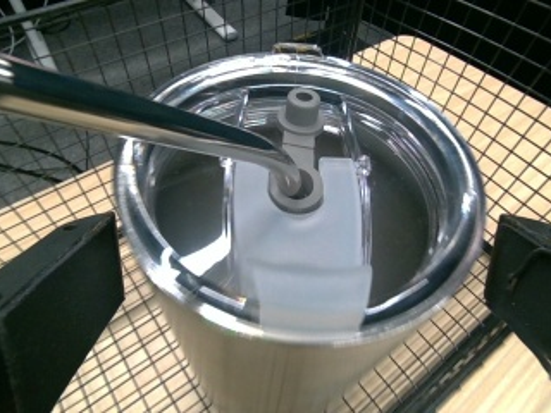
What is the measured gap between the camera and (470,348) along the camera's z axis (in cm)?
24.1

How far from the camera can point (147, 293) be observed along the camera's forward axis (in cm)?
27.0

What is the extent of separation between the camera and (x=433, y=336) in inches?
9.91

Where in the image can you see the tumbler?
(293, 284)

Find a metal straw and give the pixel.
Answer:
(130, 110)

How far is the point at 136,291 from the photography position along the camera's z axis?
0.885 ft

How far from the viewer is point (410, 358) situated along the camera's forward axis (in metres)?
0.242

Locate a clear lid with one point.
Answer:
[293,250]
